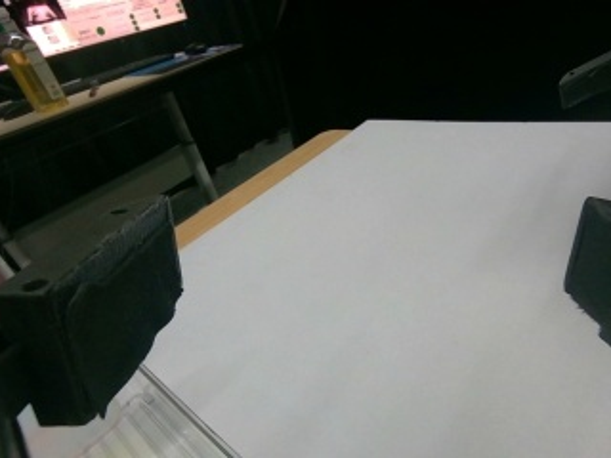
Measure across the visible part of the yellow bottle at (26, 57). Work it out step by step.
Actual size: about 8.2 cm
Edge pixels: (10, 67), (40, 50)
Size in the image = sqrt((40 - 10)^2 + (67 - 50)^2) = 34 px
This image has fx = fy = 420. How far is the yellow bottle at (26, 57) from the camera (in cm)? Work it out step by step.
Distance = focal length * actual size / size in the image = 420 * 8.2 / 34 = 101.3 cm
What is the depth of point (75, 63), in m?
1.55
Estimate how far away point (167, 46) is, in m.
1.97
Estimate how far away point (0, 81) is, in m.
1.27
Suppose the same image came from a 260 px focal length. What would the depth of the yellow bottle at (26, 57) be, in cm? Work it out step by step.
Distance = focal length * actual size / size in the image = 260 * 8.2 / 34 = 62.7 cm
